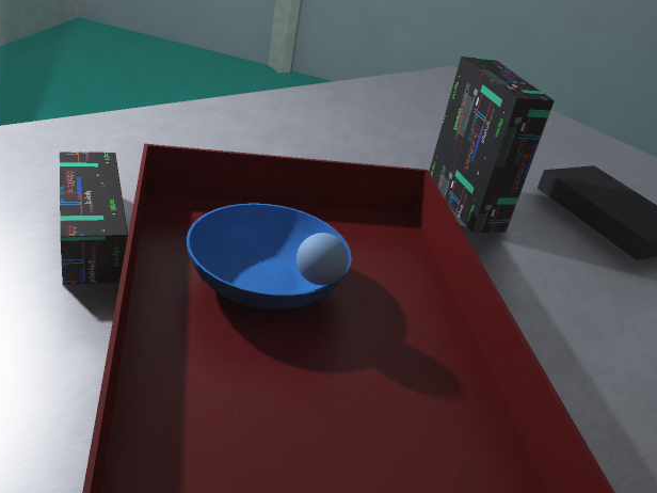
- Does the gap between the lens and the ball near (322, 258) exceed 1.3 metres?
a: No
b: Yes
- a
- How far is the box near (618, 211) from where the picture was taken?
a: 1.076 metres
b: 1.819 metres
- a
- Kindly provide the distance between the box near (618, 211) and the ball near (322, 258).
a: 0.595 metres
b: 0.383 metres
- a
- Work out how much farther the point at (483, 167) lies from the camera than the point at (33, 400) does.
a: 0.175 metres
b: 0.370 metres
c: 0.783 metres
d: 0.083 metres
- b
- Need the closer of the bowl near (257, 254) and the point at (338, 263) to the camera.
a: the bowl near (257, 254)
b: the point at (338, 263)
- b
